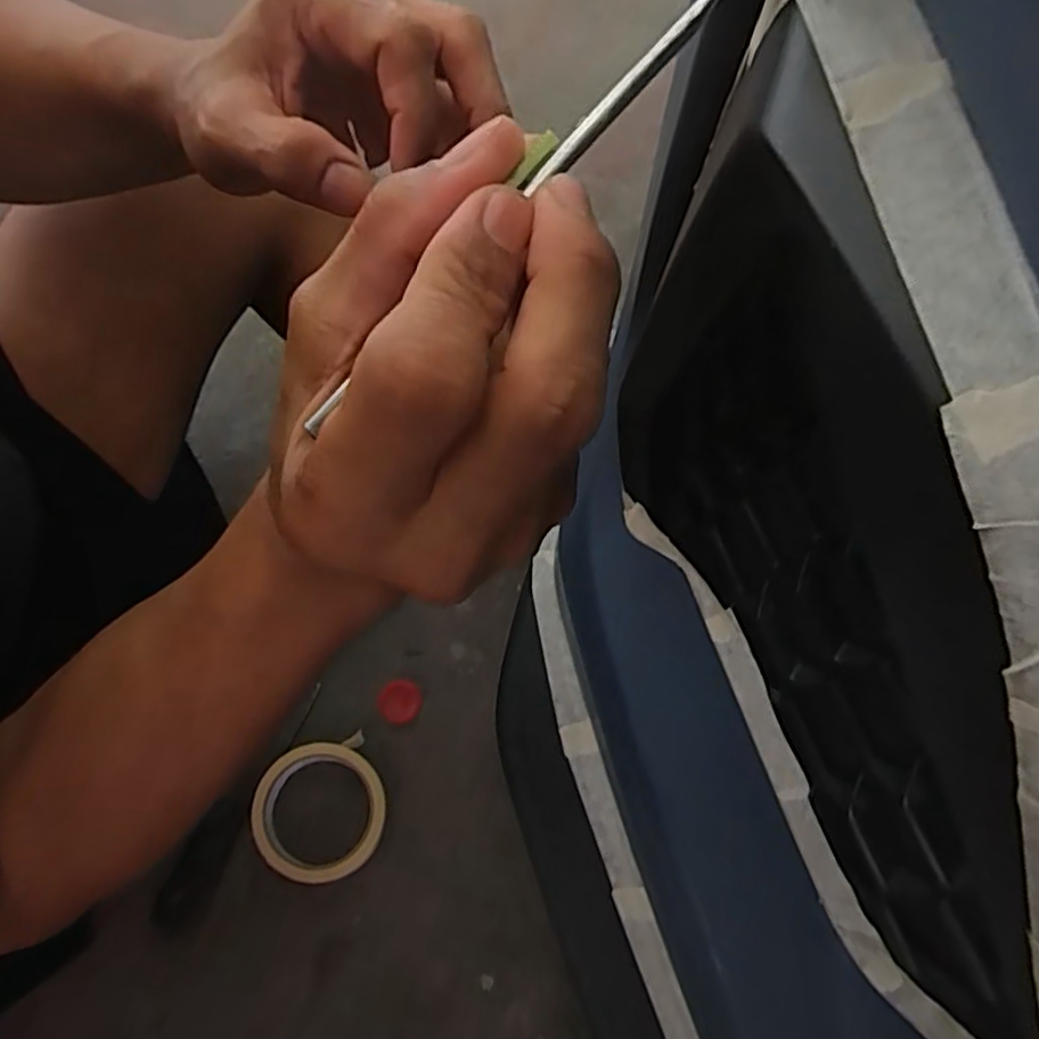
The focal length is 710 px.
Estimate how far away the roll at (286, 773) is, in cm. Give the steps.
Edge pixels: (317, 741), (317, 885)
Physical span ≈ 10.8 cm
Apparent span = 885 - 741 = 144 px
Distance = focal length × physical span / apparent span = 710 × 10.8 / 144 = 53.3 cm
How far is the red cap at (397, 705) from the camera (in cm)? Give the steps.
Edge pixels: (400, 678), (400, 726)
Physical span ≈ 3.9 cm
Apparent span = 726 - 678 = 48 px
Distance = focal length × physical span / apparent span = 710 × 3.9 / 48 = 57.7 cm
